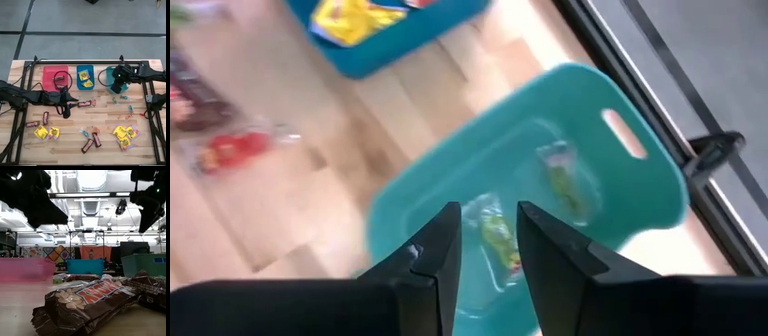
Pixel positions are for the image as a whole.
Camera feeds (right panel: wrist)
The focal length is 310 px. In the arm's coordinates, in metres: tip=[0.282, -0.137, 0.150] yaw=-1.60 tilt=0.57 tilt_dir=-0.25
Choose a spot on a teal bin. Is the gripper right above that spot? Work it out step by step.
Teal bin: at (638, 202)
Going straight down, the gripper lands at: (455, 223)
Error right in the image ~ 0.147 m
Error up in the image ~ 0.016 m
Image right, in the arm's axes = (cos(yaw), sin(yaw)) = (cos(-1.60), sin(-1.60)) = (-0.029, -1.000)
Image up, in the arm's axes = (-sin(yaw), cos(yaw)) = (1.000, -0.029)
Move = error right * image right + error up * image up = 0.147 * (-0.029, -1.000) + 0.016 * (1.000, -0.029) = (0.012, -0.147) m
New position = tip + move = (0.282, -0.137) + (0.012, -0.147) = (0.294, -0.284) m
Length of the move = sqrt(0.012**2 + (-0.147)**2) = 0.147 m
Lined up (within 0.02 m)? 0.147 >= 0.02, so no
